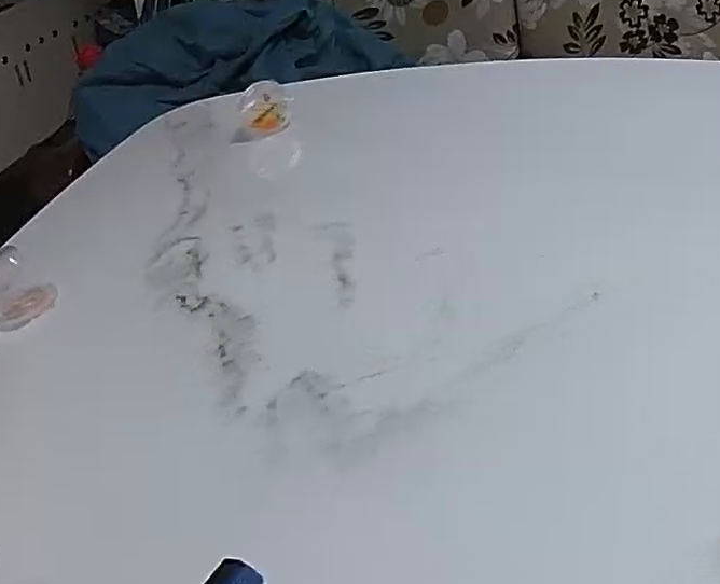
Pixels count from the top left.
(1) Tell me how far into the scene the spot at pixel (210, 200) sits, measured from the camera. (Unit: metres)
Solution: Roughly 0.447m.
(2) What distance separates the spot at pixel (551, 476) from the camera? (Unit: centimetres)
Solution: It's about 19.2cm away.
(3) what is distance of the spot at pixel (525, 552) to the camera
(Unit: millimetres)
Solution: That's 173mm.
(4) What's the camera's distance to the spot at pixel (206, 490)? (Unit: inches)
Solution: 8.9in.
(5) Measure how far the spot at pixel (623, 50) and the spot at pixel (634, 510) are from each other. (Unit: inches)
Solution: Best guess: 55.2in.
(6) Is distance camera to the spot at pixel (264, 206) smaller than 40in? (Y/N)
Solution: Y
